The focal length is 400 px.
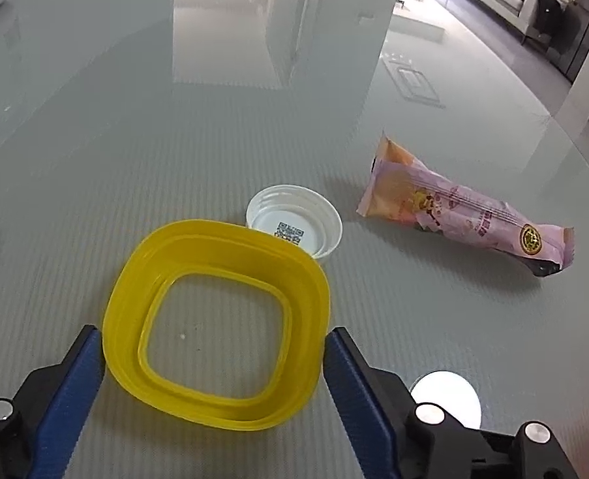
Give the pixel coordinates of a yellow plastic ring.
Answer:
(215, 251)

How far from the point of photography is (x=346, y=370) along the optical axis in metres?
0.102

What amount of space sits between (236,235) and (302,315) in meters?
0.039

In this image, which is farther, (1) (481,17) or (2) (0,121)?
(1) (481,17)

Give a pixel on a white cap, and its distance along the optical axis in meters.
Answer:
[297, 225], 0.176 meters

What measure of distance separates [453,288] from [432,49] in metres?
0.312

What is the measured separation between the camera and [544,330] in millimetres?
178

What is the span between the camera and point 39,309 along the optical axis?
0.128m

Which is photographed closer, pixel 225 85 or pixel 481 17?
pixel 225 85

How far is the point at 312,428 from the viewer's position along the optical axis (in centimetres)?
12.8

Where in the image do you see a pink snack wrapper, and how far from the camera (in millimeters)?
(463,218), 179 millimeters

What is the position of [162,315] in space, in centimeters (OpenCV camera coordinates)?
(-4.8, 2.8, 14.0)

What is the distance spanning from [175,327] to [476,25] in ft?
14.016

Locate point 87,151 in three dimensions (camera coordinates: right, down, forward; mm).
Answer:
(-106, -46, 184)

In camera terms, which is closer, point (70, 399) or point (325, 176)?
point (70, 399)

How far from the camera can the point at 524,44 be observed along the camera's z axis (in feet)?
11.415

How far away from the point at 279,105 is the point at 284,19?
0.532ft

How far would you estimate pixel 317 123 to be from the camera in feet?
0.779

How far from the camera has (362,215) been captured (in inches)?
7.68

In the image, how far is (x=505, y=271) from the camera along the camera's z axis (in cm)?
19.6
